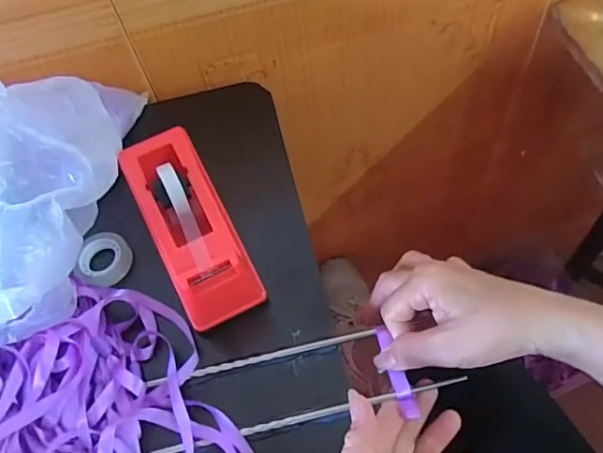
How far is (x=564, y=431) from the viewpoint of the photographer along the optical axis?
1.576 ft

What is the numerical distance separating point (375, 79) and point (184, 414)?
44.4 centimetres

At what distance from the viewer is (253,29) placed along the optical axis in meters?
0.53

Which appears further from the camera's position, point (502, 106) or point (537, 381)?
point (502, 106)

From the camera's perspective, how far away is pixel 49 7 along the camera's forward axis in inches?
18.19

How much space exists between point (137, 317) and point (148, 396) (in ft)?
0.22

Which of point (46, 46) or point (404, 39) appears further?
point (404, 39)

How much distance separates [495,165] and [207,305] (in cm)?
65.8

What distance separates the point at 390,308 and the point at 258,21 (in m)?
0.33

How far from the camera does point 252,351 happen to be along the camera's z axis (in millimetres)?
395

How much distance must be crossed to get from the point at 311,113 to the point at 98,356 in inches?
15.28

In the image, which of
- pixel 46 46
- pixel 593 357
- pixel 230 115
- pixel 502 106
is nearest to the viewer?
pixel 593 357

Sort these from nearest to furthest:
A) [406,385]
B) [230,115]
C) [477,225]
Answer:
1. [406,385]
2. [230,115]
3. [477,225]

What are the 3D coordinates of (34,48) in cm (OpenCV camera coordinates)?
(-25.0, -16.7, 48.7)

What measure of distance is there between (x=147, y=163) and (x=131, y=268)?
9.9cm

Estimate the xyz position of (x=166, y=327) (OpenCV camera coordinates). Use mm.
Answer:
(-108, 81, 418)

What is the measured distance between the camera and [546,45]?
641 millimetres

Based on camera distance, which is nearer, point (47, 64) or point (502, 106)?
point (47, 64)

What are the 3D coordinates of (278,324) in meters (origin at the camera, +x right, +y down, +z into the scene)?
(-0.018, 0.077, 0.409)

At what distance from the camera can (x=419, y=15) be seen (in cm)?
57.2

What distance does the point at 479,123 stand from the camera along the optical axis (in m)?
0.78

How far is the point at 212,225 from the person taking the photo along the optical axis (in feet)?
1.28

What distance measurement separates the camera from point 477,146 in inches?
32.63
